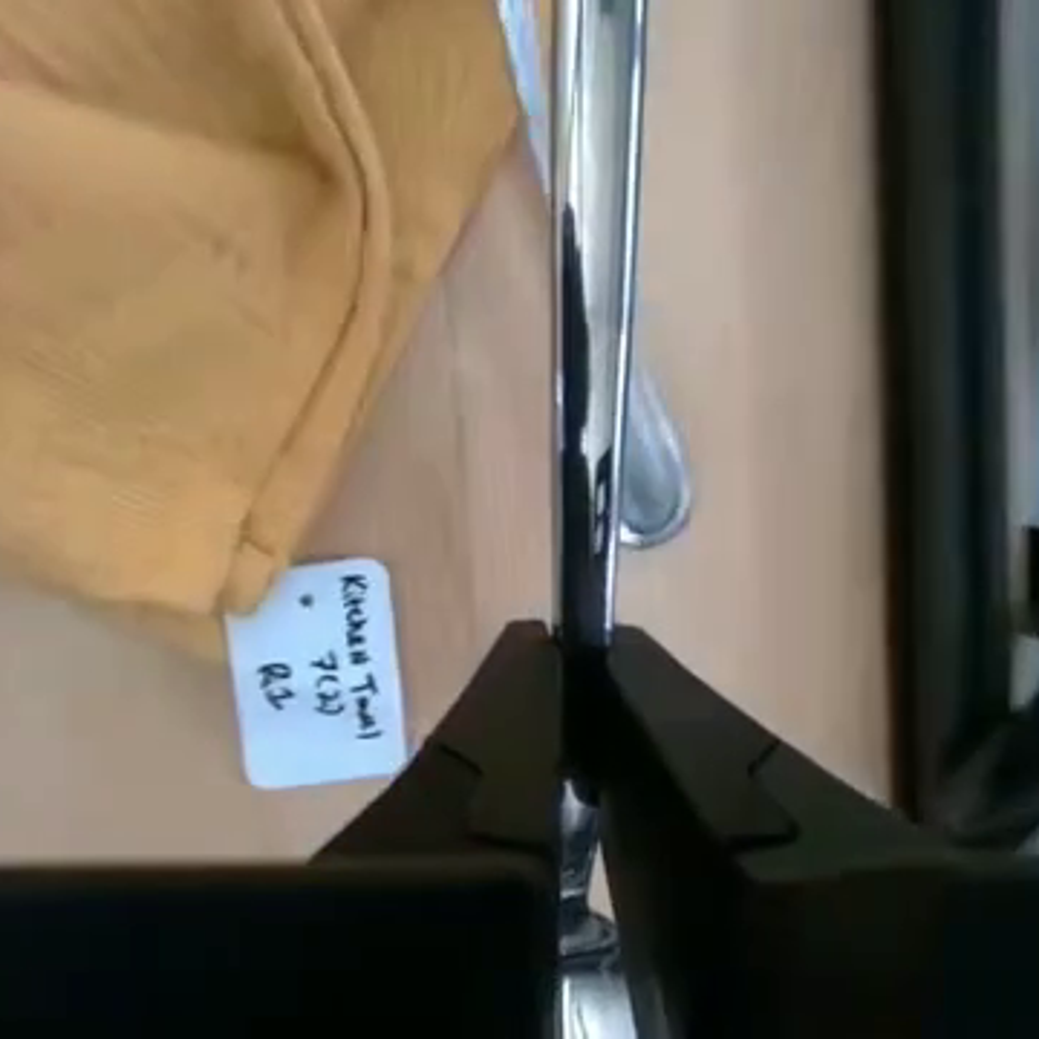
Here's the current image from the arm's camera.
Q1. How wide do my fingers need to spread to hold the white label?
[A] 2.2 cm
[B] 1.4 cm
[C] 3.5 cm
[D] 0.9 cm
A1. C

